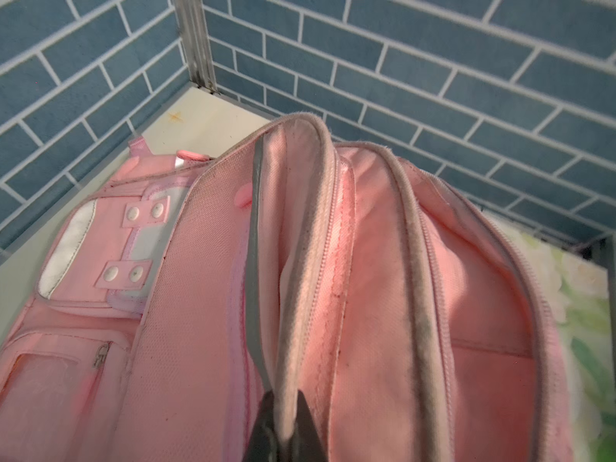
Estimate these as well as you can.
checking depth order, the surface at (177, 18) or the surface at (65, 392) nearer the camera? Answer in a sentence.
Comparing the surface at (177, 18) with the surface at (65, 392), the nearer to the camera is the surface at (65, 392).
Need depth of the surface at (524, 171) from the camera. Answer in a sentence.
The surface at (524, 171) lies at roughly 42.0 cm from the camera.
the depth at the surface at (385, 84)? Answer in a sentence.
Relative to the camera, the surface at (385, 84) sits at a depth of 40.3 cm.
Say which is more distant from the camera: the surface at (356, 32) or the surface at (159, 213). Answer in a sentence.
Of the surface at (356, 32) and the surface at (159, 213), the one with the larger depth is the surface at (356, 32).
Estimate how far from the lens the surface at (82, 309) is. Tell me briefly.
The scene depth at the surface at (82, 309) is 22.9 cm.
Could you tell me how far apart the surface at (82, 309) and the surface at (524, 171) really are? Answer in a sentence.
The real-world distance between the surface at (82, 309) and the surface at (524, 171) is approximately 58.9 cm.
